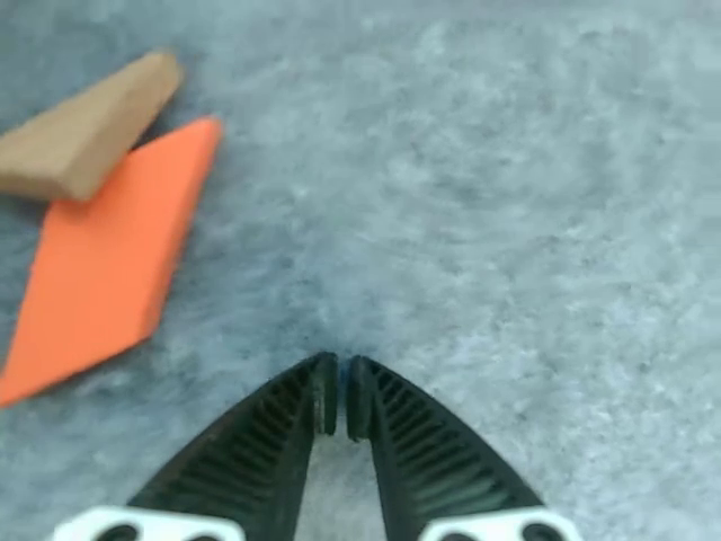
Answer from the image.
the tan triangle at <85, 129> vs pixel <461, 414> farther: pixel <461, 414>
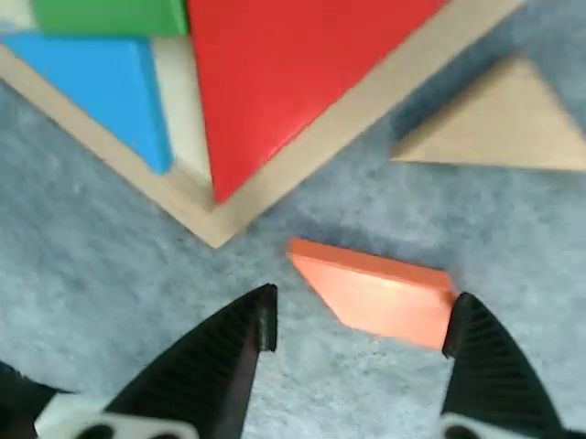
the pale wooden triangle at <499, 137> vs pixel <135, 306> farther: pixel <135, 306>
